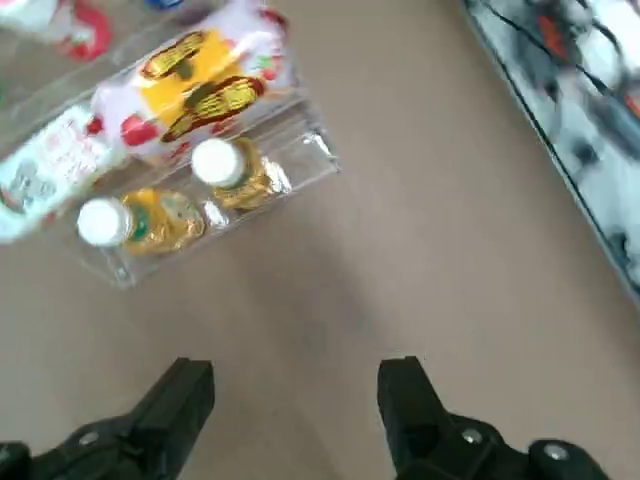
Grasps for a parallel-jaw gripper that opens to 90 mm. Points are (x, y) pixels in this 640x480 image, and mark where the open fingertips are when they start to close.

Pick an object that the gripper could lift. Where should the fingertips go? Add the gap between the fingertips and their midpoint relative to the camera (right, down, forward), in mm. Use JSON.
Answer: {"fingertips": [[209, 195], [239, 135]], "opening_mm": 61, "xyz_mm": [-90, -71, 352]}

